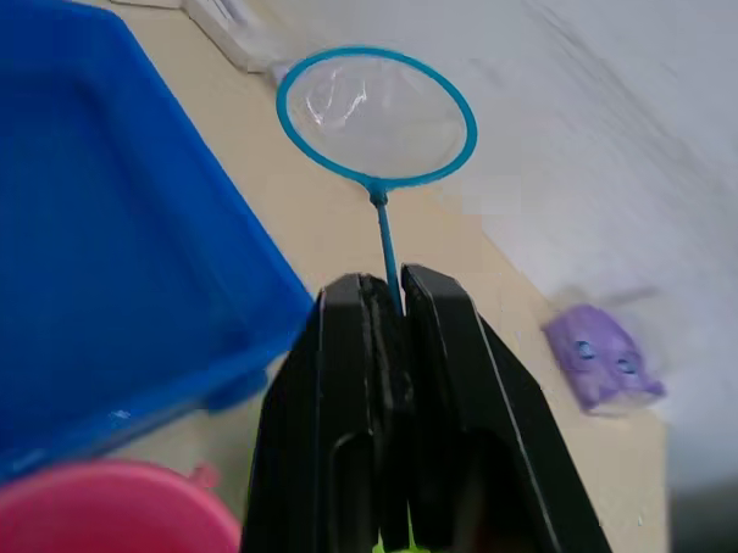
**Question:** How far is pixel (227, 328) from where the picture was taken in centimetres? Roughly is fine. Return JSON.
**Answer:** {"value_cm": 30}

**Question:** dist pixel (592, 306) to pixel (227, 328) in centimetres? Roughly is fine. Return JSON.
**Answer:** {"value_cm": 43}

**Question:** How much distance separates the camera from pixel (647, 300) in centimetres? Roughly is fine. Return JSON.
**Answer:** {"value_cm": 58}

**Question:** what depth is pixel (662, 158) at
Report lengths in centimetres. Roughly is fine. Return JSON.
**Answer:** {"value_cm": 52}

